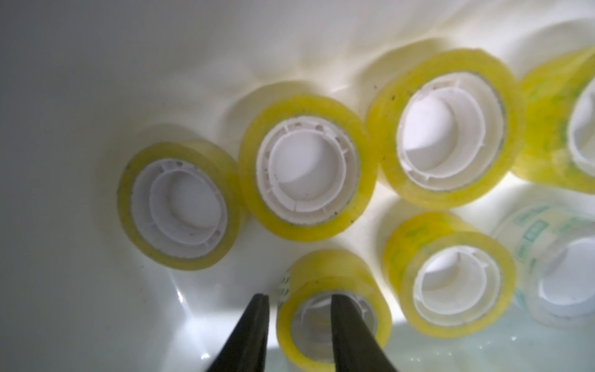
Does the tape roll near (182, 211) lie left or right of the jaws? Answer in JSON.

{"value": "left"}

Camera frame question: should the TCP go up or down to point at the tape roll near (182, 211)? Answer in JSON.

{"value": "up"}

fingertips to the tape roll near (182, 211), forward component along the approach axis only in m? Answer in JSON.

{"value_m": 0.019}

